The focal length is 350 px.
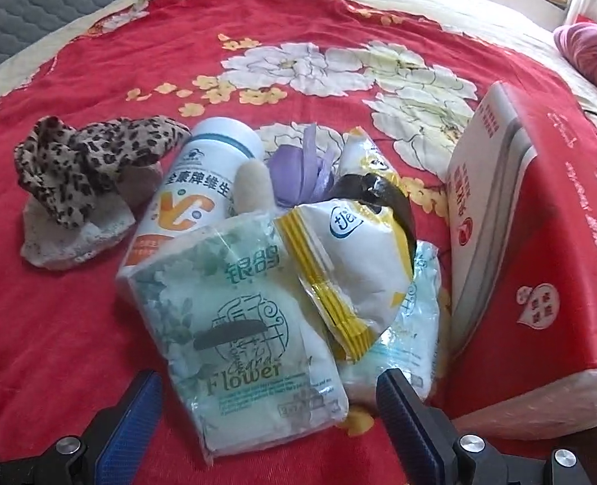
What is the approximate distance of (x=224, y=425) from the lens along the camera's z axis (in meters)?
0.102

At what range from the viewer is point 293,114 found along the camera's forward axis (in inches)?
10.38

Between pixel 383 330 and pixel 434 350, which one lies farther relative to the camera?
pixel 434 350

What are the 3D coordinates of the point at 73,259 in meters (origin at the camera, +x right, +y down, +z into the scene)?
(-0.118, 0.006, 0.155)

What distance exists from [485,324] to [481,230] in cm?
5.0

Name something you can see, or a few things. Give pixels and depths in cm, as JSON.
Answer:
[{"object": "yellow-and-white packet", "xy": [354, 257], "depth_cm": 10.5}, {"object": "red box", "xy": [545, 246], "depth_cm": 10.4}, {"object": "white vitamin bottle", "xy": [197, 190], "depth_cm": 15.4}, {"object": "green-and-white tissue pack", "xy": [247, 347], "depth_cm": 10.4}]

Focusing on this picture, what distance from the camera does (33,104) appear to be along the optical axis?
0.929ft

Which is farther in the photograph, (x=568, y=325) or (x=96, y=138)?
(x=96, y=138)

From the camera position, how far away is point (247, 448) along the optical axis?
0.104 meters

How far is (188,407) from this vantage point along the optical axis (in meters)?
0.103

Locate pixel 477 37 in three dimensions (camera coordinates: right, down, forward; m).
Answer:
(0.337, -0.392, 0.503)

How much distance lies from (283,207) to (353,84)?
0.225 meters

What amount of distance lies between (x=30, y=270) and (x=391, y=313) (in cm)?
19.2

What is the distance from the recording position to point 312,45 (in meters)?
0.384

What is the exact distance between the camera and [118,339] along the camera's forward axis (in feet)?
0.462

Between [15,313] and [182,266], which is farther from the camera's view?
[15,313]

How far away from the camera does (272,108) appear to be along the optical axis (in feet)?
0.886

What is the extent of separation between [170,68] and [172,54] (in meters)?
0.051
